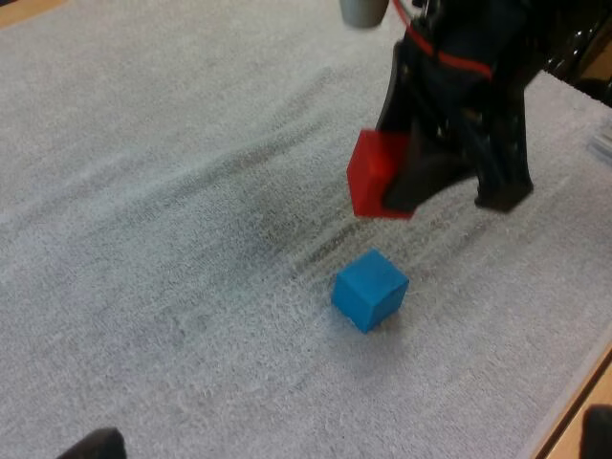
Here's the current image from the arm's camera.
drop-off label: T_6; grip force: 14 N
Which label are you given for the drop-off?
The drop-off label is T_6.
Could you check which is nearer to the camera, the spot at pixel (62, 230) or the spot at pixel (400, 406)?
spot at pixel (400, 406)
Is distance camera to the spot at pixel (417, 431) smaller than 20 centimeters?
Nope.
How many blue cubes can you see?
Just one
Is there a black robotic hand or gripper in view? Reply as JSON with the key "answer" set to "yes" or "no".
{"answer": "yes"}
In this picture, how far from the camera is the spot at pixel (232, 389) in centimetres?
43
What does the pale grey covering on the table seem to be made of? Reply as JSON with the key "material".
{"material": "fabric"}
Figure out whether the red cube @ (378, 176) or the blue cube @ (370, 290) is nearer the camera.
red cube
